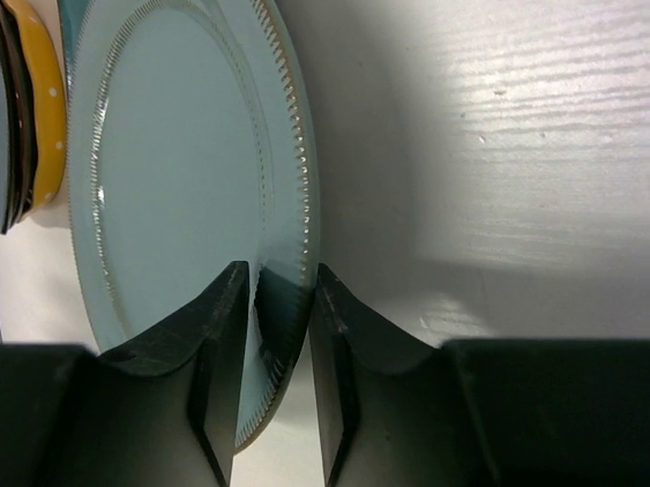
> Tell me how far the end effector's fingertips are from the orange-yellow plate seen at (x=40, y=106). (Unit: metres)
0.251 m in a straight line.
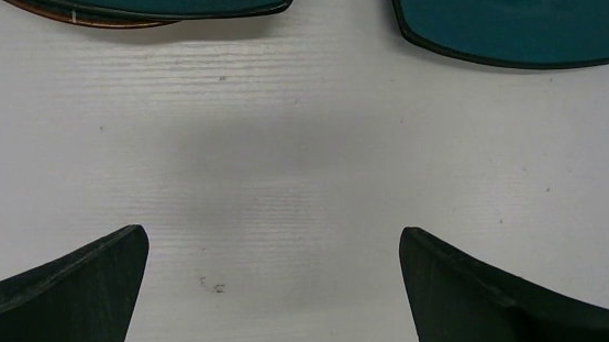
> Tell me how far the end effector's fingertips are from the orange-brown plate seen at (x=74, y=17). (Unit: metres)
0.142 m in a straight line.
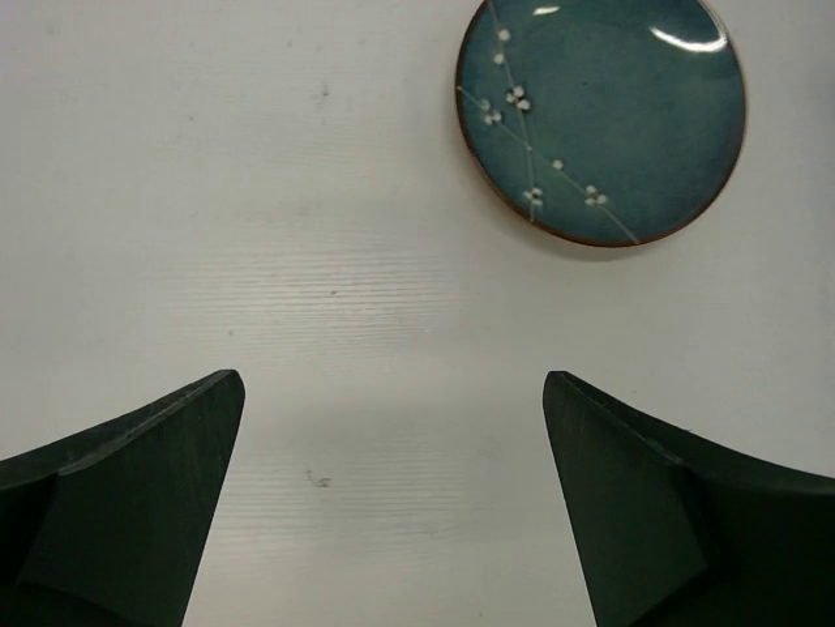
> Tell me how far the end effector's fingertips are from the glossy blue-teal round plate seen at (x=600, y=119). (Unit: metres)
0.304 m in a straight line.
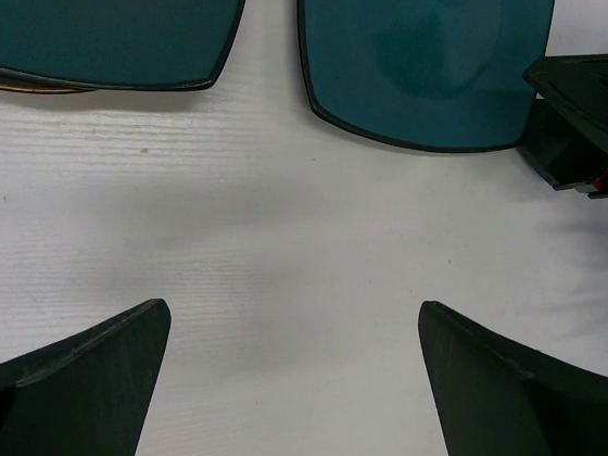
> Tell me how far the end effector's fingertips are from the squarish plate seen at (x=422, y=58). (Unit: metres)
0.200 m in a straight line.
